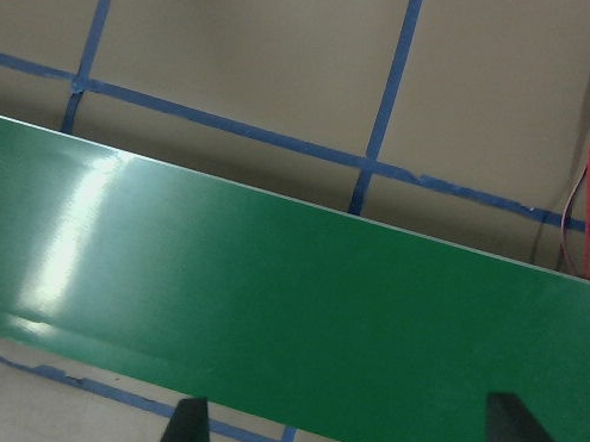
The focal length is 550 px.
- Depth reading at the spot at (x=356, y=340)?
A. 36.8 centimetres
B. 77.7 centimetres
C. 8.2 centimetres
D. 17.4 centimetres
- A
- Calculate the distance from the spot at (x=13, y=332) to the spot at (x=426, y=381).
A. 28.3 centimetres
B. 49.6 centimetres
- A
- please estimate depth for the spot at (x=14, y=204)
A. 38.6 centimetres
B. 24.6 centimetres
C. 95.6 centimetres
D. 60.8 centimetres
- A
- the spot at (x=426, y=381) or the spot at (x=453, y=78) nearer to camera
A. the spot at (x=453, y=78)
B. the spot at (x=426, y=381)
- B
- Which one is farther, camera-wise: the spot at (x=60, y=116) or the spot at (x=13, y=332)?
A. the spot at (x=13, y=332)
B. the spot at (x=60, y=116)
- B
- Does the spot at (x=349, y=341) fall at a range of less than 80 centimetres from the camera?
A. Yes
B. No
- A
